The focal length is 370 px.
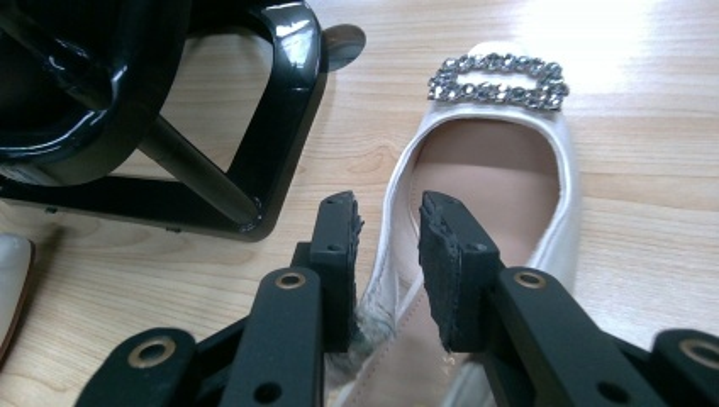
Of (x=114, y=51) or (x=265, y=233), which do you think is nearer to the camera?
(x=114, y=51)

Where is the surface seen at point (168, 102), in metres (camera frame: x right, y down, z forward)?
(-0.157, -0.083, 0.302)

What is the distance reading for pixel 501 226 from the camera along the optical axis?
0.17m

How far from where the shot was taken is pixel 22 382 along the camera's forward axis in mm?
216

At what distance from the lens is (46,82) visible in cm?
12.2

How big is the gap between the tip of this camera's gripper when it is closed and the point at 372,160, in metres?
0.11

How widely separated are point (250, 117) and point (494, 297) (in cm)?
23.2

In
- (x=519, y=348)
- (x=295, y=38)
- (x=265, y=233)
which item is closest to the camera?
(x=519, y=348)

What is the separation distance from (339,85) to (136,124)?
14.6 centimetres

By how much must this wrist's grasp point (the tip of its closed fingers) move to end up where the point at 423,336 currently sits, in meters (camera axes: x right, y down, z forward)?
(0.019, 0.052, 0.049)

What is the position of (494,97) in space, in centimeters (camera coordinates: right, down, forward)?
(5.8, -4.5, 15.7)

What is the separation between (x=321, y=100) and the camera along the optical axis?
250 mm

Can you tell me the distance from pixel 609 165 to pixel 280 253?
17.0cm

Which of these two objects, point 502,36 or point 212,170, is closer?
point 212,170

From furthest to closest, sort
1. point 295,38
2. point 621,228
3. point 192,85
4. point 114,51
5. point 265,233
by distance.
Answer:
1. point 192,85
2. point 295,38
3. point 265,233
4. point 621,228
5. point 114,51

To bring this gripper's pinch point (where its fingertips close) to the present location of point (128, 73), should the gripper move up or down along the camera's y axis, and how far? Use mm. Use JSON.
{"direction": "up", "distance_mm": 51}

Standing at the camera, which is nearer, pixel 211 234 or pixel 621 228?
pixel 621 228

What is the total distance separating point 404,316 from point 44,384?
0.696 ft

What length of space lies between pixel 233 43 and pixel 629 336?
33.2cm

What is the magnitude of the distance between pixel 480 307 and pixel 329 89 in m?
0.21

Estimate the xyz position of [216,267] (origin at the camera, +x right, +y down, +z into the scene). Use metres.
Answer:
(-0.082, 0.037, 0.213)

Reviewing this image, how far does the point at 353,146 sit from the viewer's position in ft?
0.73

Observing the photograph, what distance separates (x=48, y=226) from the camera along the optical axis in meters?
0.28

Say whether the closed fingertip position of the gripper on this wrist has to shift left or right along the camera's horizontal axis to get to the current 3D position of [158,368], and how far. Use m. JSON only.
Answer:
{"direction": "left", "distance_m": 0.038}

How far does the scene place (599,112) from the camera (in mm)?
186

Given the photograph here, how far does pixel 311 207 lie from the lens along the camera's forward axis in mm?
212

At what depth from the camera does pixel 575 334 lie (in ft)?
0.18
